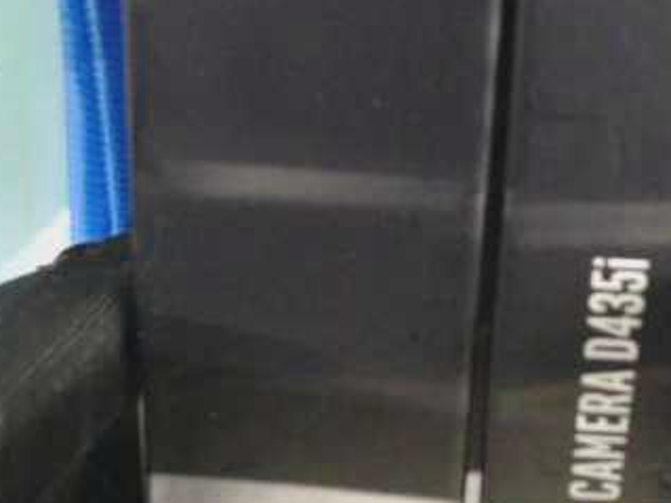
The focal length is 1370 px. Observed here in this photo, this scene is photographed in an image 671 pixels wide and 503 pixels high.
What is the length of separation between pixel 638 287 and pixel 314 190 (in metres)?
0.03

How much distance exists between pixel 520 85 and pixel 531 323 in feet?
0.07

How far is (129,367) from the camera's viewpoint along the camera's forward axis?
13.0 centimetres

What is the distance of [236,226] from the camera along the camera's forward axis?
0.12m

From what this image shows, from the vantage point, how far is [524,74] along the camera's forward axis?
108 mm

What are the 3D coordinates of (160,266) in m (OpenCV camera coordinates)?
(-0.015, 0.001, 0.122)

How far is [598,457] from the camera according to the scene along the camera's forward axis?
0.405 ft

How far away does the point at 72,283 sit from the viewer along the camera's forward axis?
0.434ft

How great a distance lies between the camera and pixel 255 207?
119 millimetres

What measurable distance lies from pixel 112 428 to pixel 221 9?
0.04 m

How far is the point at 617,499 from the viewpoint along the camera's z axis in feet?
0.41

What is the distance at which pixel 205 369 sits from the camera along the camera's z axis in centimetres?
12.6

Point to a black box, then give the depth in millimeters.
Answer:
(457, 76), 109 millimeters

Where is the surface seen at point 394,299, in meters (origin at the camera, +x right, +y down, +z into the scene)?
(0.005, 0.004, 0.120)

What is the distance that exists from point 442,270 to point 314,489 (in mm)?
27
